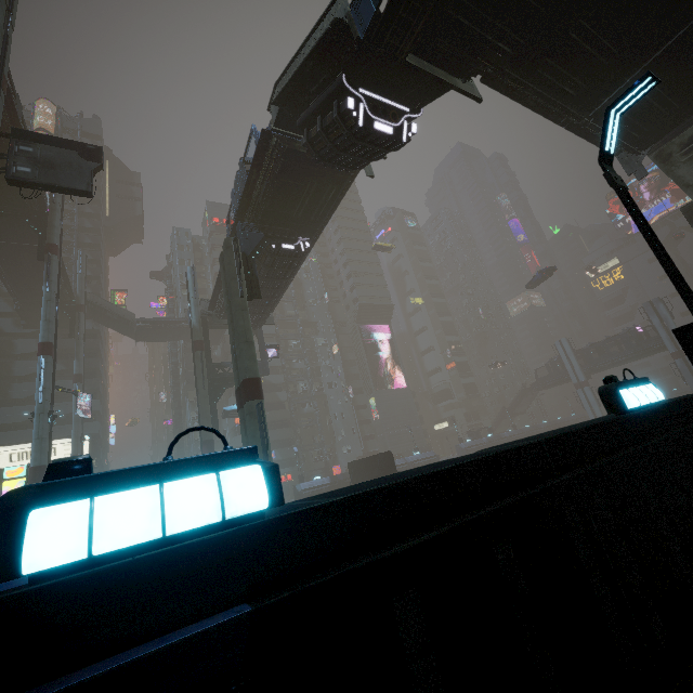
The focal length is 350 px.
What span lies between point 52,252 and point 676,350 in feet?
243

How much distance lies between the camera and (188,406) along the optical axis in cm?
5059

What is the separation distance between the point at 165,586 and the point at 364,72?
15345 mm

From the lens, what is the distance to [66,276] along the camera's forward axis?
3978cm

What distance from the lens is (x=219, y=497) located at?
1881 millimetres

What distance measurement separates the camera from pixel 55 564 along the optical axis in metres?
1.49

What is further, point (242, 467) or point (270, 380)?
point (270, 380)

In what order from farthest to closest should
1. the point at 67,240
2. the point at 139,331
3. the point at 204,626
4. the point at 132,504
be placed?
the point at 67,240 → the point at 139,331 → the point at 132,504 → the point at 204,626

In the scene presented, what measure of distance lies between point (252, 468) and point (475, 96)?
15.5 meters

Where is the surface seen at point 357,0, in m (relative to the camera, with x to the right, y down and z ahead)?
(0.33, -10.11, 10.12)

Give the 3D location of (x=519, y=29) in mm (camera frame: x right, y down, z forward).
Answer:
(5642, -10347, 11320)

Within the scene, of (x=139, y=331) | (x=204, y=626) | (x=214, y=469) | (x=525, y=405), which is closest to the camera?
(x=204, y=626)

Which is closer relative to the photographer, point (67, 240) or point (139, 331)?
point (139, 331)

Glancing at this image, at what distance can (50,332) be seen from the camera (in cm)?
2638

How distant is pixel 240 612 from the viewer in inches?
65.3

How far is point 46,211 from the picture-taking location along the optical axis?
100 feet

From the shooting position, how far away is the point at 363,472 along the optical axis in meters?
31.8

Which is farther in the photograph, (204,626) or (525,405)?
(525,405)

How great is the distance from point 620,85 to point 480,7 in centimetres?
822

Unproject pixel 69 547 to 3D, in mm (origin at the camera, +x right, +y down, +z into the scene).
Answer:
(-1220, 886, 1528)

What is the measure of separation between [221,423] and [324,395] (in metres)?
19.3

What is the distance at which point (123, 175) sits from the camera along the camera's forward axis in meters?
66.3

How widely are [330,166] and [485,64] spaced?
7243mm
